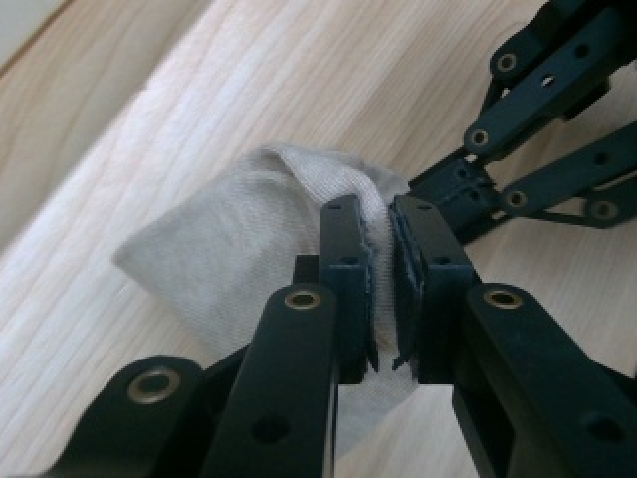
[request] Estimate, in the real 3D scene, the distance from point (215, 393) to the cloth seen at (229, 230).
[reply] 65 millimetres
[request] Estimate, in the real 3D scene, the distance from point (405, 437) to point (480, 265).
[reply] 71 millimetres
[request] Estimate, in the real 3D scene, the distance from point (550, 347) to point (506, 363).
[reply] 8 millimetres
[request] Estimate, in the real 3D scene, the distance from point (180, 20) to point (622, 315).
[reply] 219 millimetres
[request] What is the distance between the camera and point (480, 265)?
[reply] 169 millimetres
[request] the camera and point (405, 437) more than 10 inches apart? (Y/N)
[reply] N
